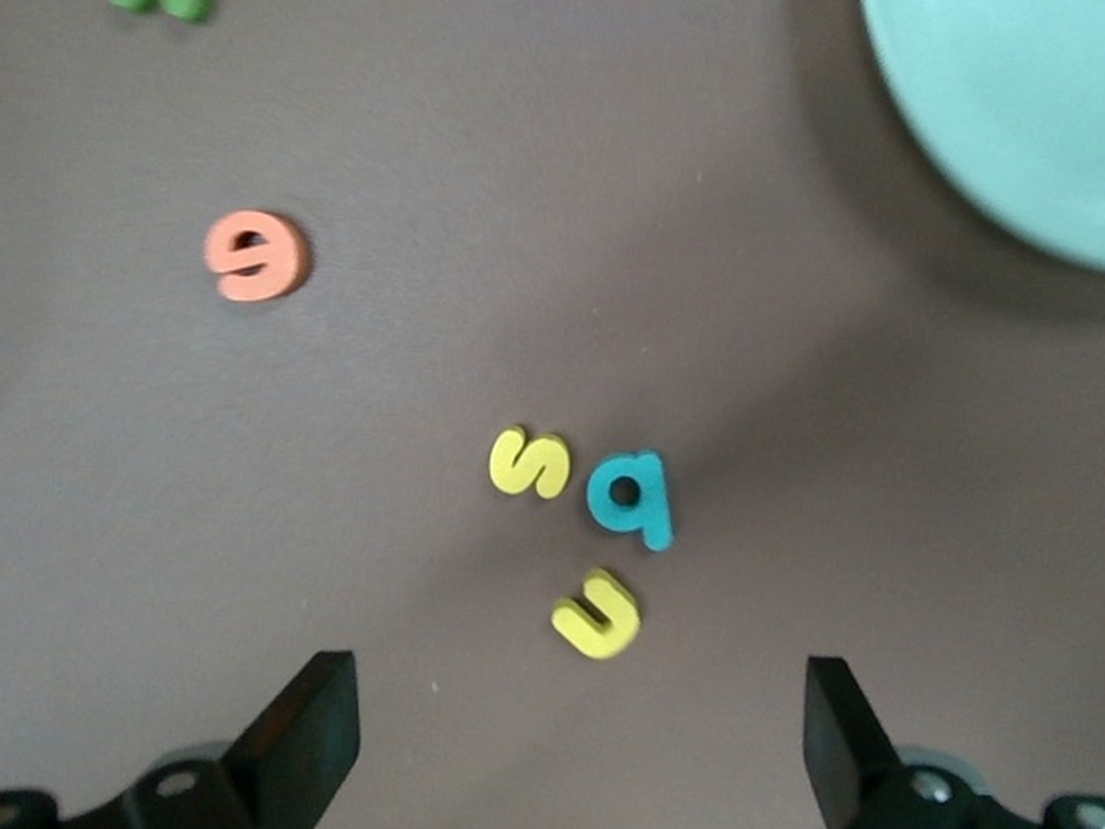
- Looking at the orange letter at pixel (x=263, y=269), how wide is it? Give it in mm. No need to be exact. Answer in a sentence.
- I'd say 29 mm.
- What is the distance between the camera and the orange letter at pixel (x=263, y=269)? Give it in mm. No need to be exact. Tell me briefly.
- Maybe 225 mm.
